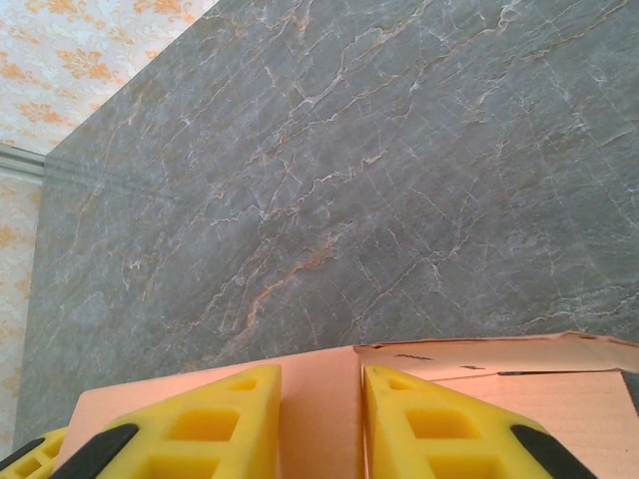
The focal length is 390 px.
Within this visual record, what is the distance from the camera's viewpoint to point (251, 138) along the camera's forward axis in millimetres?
285

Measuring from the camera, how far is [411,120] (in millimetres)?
204

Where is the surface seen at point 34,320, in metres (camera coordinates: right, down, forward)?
(-0.378, 0.111, 0.506)

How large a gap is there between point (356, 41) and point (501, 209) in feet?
0.45

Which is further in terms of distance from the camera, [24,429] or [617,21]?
[24,429]

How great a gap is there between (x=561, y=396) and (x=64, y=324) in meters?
0.49

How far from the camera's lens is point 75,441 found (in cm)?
14.3

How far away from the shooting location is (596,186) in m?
0.15

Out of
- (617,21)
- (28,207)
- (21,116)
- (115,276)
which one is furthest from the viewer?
(28,207)

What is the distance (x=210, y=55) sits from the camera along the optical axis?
0.34 m

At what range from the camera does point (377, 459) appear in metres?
0.07

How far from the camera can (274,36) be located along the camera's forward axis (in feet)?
0.94

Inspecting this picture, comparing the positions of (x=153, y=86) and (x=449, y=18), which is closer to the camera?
(x=449, y=18)

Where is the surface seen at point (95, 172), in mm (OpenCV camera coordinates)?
(-268, -75, 456)

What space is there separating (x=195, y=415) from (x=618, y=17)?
0.663ft

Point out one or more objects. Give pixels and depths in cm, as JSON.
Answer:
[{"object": "flat card", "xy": [319, 409], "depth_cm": 8.6}]

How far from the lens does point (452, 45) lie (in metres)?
0.20
